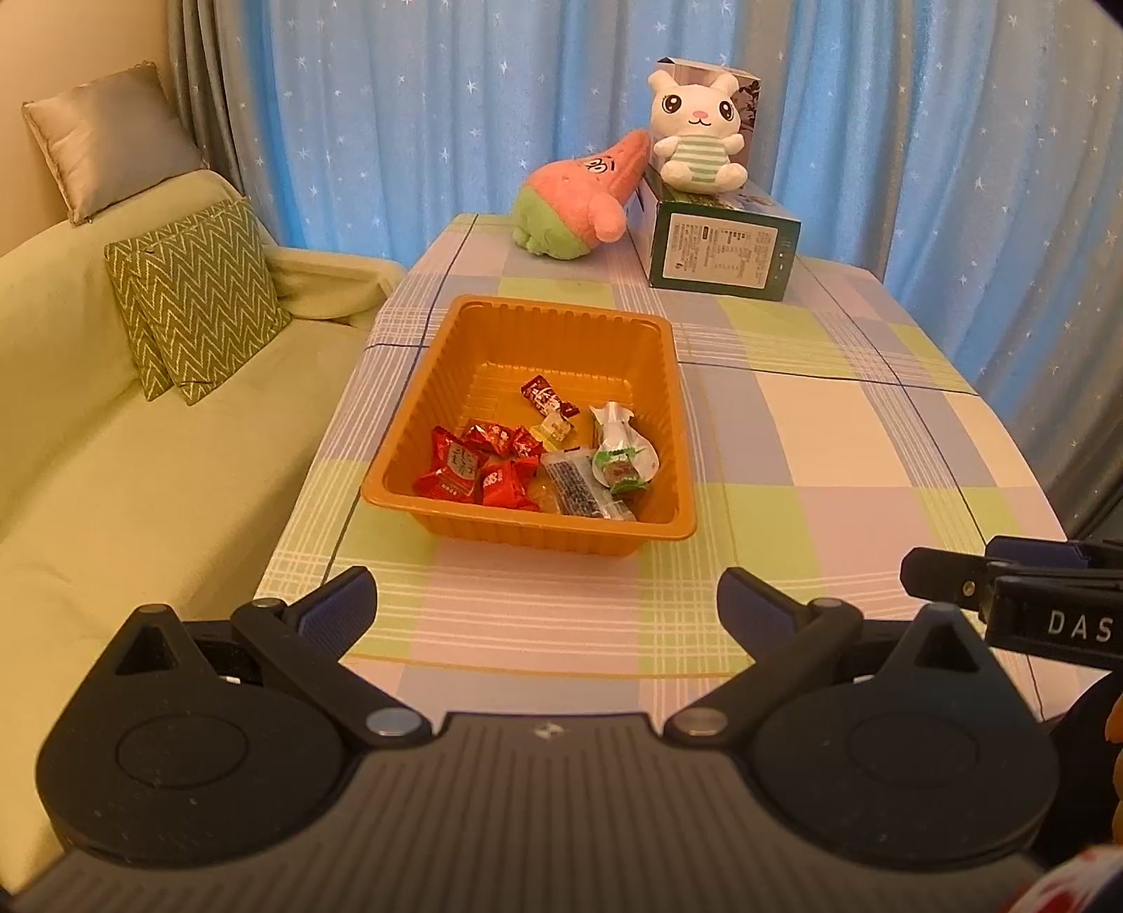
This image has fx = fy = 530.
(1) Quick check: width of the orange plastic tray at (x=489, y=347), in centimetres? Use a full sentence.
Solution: The real-world width of the orange plastic tray at (x=489, y=347) is close to 21.5 centimetres.
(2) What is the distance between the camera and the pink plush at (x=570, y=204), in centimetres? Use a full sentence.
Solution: Along the camera's viewing axis, the pink plush at (x=570, y=204) is 67.0 centimetres out.
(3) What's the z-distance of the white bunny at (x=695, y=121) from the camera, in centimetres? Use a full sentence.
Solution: Measured from the camera, the white bunny at (x=695, y=121) is 56.8 centimetres away.
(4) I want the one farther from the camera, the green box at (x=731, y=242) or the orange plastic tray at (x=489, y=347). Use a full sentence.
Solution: In this photo, of the green box at (x=731, y=242) and the orange plastic tray at (x=489, y=347), the more distant one is the green box.
